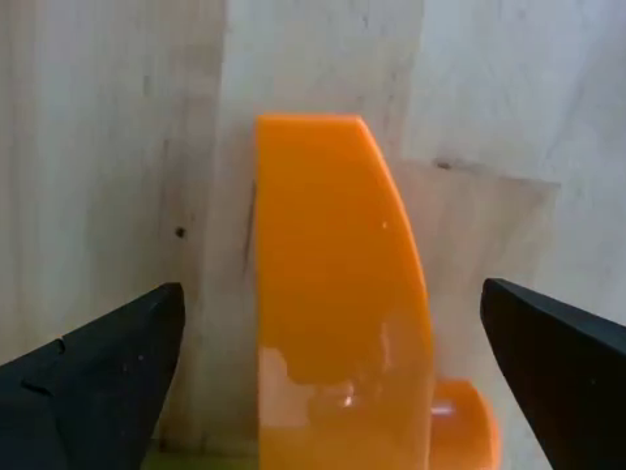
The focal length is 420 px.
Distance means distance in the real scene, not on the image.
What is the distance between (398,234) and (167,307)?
0.05 m

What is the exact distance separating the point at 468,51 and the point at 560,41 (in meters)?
0.02

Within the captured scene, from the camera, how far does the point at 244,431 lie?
0.412ft

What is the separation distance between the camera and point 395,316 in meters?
0.09

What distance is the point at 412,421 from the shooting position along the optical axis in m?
0.09

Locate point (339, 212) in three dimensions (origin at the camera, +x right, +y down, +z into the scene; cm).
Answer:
(0.5, -0.4, 8.0)

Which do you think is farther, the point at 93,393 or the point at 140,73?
the point at 140,73

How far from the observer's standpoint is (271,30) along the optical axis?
10.0cm

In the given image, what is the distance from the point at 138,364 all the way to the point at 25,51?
0.08 metres

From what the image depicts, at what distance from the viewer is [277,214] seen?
3.14 inches

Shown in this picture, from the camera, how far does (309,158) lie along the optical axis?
3.06 inches

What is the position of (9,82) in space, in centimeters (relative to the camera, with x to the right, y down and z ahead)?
(-7.3, -3.7, 10.0)

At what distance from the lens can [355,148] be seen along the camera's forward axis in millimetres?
78

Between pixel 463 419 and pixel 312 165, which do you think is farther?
pixel 463 419

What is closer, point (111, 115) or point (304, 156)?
point (304, 156)

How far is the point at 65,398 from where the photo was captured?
0.06 metres

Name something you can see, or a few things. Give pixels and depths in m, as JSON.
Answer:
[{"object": "orange block", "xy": [337, 287], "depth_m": 0.083}]

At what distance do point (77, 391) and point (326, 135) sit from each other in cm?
5.8
